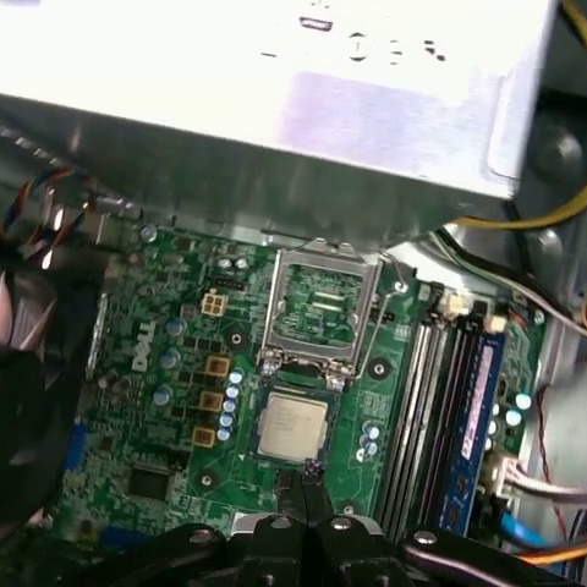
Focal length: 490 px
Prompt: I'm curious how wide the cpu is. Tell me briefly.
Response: Just about 1.3 inches.

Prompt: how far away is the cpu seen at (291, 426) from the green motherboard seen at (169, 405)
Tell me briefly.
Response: Around 2.5 inches.

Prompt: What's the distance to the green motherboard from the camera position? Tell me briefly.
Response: Close to 9.8 inches.

